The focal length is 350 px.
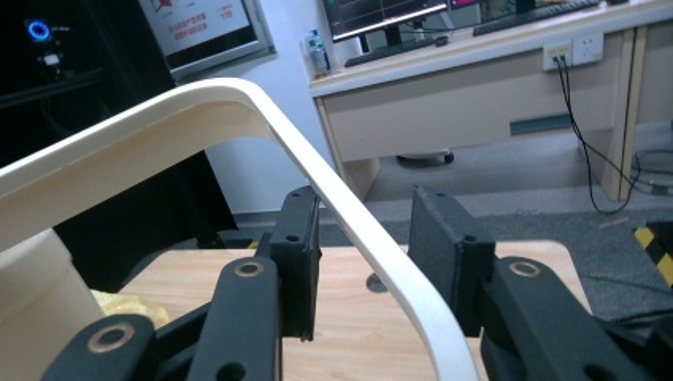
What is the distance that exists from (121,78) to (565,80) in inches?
67.79

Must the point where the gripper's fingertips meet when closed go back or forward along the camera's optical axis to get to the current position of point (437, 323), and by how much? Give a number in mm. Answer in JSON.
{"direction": "back", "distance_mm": 53}

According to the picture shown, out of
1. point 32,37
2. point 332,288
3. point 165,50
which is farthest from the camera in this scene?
point 165,50

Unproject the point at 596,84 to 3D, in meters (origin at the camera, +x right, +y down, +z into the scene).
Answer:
(0.899, -0.364, 1.181)

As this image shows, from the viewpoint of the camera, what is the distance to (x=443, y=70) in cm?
132.7

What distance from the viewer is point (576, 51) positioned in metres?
1.144

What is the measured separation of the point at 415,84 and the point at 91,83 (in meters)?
1.342

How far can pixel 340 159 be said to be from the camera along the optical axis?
1.705m

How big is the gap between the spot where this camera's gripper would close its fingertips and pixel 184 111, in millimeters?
102

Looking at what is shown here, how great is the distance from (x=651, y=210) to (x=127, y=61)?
2137 mm

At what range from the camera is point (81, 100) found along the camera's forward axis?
142.7 cm

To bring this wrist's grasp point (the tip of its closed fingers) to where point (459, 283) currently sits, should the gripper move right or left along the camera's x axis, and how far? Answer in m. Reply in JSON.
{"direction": "right", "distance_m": 0.018}

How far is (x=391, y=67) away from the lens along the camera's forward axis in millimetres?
1399

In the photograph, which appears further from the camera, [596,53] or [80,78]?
[80,78]

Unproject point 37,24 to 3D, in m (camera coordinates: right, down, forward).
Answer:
(-1.105, -0.613, 1.270)

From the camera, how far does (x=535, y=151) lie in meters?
1.857

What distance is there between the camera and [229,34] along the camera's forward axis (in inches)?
59.84

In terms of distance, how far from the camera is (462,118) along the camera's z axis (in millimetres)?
1400

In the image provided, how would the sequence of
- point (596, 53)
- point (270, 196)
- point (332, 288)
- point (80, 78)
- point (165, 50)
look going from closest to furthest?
point (332, 288) < point (596, 53) < point (80, 78) < point (165, 50) < point (270, 196)

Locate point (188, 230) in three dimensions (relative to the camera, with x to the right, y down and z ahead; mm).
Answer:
(-838, 232, 1951)

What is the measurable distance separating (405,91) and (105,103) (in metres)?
1.309

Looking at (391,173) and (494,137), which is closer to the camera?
(494,137)

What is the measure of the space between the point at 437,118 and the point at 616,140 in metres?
0.638

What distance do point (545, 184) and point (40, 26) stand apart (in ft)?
7.112

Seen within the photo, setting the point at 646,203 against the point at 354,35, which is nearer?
the point at 646,203

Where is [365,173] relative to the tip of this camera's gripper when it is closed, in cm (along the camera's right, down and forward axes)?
(16.4, -10.0, 188.2)

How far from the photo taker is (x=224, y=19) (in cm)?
149.3
